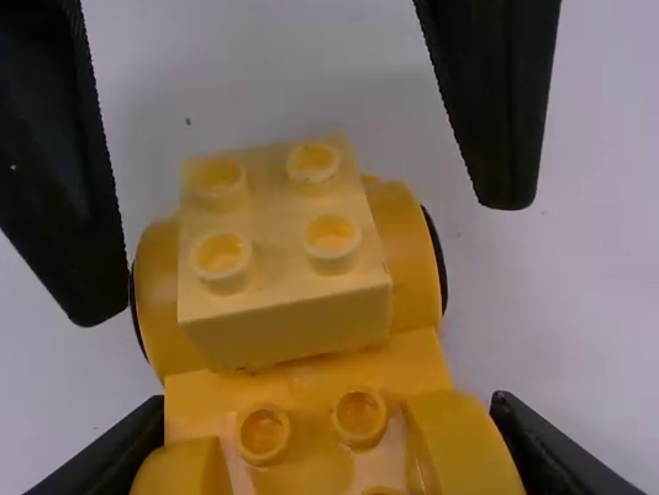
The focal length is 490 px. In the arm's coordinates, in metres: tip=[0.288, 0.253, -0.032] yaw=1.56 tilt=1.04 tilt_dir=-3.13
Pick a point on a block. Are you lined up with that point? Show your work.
Block: at (283, 270)
Where the gripper would land, going straight down: (330, 422)
Error right in the picture ≈ -0.005 m
Error up in the picture ≈ 0.015 m
Picture right, in the arm's axes = (cos(yaw), sin(yaw)) = (cos(1.56), sin(1.56)) = (0.011, 1.000)
Picture up, in the arm's axes = (-sin(yaw), cos(yaw)) = (-1.000, 0.011)
Move = error right × picture right + error up × picture up = -0.005 × (0.011, 1.000) + 0.015 × (-1.000, 0.011) = (-0.015, -0.005) m
New position = tip + move = (0.288, 0.253) + (-0.015, -0.005) = (0.273, 0.248) m
Length of the move = √((-0.015)² + (-0.005)²) = 0.016 m
Lined up (within 0.02 m)? 0.016 < 0.02, so yes
